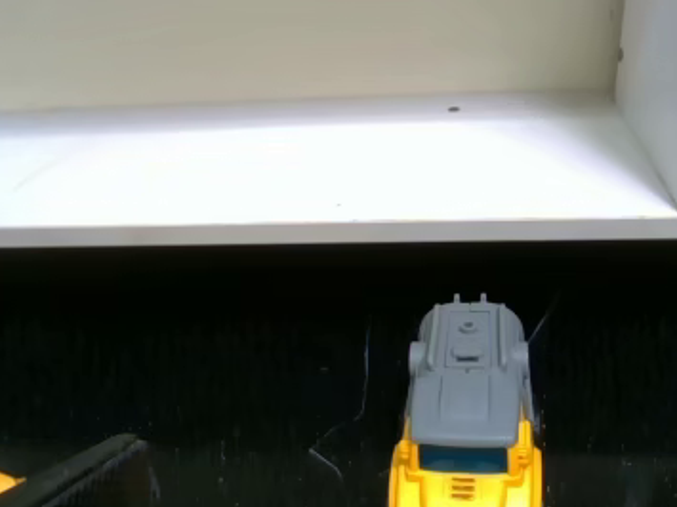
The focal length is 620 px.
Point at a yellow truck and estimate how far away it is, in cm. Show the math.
Pixel: (468, 456)
Endpoints: (403, 433), (535, 437)
Apparent span = sqrt((535 - 403)^2 + (437 - 433)^2) = 132 px
True span ≈ 4.9 cm
Distance = focal length * true span / apparent span = 620 * 4.9 / 132 = 23.0 cm
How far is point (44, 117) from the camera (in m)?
0.48
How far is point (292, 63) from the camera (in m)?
0.46
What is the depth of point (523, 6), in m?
0.42
